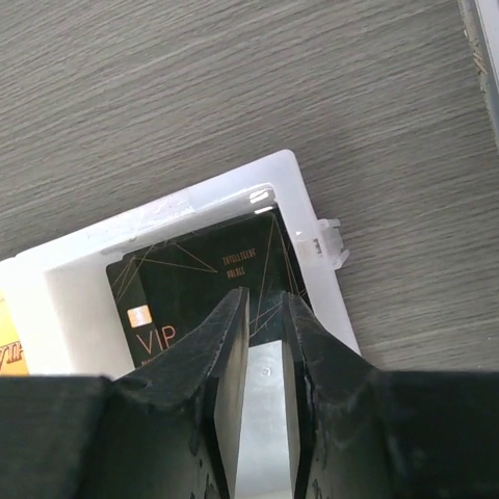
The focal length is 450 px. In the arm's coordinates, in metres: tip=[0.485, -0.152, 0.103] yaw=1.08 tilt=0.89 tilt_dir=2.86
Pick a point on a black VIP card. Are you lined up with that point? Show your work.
Black VIP card: pixel (174, 278)
Where the gripper would land, going straight down: (268, 298)
Error right in the picture ≈ -0.040 m
Error up in the picture ≈ 0.006 m
Picture right, in the arm's axes = (cos(yaw), sin(yaw)) = (cos(1.08), sin(1.08)) = (0.471, 0.882)
Picture up, in the arm's axes = (-sin(yaw), cos(yaw)) = (-0.882, 0.471)
Move = error right · picture right + error up · picture up = -0.040 · (0.471, 0.882) + 0.006 · (-0.882, 0.471) = (-0.024, -0.032) m
Goal = tip + move = (0.485, -0.152) + (-0.024, -0.032) = (0.461, -0.184) m
Distance to move = √((-0.024)² + (-0.032)²) = 0.040 m
Lined up (within 0.02 m)? 0.040 ≥ 0.02, so no
